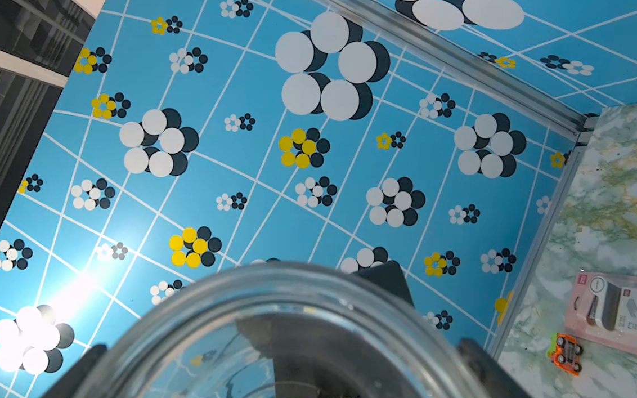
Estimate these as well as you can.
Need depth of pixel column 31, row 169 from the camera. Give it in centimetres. approx. 68.2 centimetres
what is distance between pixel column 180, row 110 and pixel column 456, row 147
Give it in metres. approx. 0.566 metres
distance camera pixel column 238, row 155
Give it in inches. approx. 29.5 inches
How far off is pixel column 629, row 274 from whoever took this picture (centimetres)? approx. 60.1 centimetres
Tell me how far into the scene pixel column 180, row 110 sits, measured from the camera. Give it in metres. approx. 0.721 metres
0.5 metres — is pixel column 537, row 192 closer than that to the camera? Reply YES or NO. NO
